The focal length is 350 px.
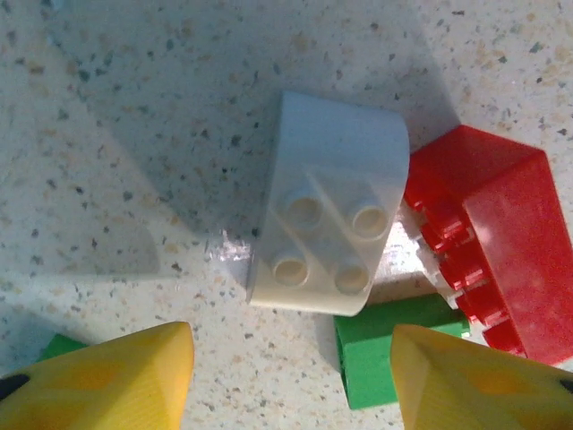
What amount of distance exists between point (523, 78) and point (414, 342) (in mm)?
76

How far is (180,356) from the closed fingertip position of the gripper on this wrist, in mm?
28

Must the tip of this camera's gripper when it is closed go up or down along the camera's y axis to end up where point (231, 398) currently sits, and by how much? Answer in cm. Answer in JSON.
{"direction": "down", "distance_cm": 3.6}

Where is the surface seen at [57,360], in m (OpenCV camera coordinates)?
(-0.046, 0.029, 0.069)

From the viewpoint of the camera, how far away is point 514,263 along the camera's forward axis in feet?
0.262

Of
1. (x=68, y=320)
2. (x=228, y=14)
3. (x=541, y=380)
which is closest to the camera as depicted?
(x=541, y=380)

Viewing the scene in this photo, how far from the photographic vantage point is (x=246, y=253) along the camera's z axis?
0.109m

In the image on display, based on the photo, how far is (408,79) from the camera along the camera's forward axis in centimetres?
9.1

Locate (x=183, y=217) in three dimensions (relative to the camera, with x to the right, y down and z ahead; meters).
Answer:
(-0.030, 0.001, 0.102)

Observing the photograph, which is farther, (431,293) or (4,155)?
(431,293)

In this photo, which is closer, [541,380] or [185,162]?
[541,380]

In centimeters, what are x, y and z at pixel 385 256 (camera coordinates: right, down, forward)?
(3.2, 1.4, 11.3)

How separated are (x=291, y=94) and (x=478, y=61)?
5.0 cm

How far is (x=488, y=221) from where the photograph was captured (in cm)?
7.5

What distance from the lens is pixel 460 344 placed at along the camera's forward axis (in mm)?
76

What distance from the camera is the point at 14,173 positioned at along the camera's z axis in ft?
0.306

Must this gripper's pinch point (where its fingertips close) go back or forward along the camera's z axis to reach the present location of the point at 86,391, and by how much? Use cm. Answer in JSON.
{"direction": "back", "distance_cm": 3.3}

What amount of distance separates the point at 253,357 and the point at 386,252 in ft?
0.200

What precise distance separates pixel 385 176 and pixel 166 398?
7.0 centimetres

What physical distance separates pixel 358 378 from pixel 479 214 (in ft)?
0.224

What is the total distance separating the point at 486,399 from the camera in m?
0.057

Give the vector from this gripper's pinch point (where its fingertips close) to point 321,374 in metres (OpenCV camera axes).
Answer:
(0.012, 0.026, 0.039)

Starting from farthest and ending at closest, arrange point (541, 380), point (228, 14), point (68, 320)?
point (68, 320) → point (228, 14) → point (541, 380)

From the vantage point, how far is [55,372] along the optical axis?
6.5 centimetres

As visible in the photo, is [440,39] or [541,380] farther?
[440,39]

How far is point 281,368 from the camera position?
129 millimetres
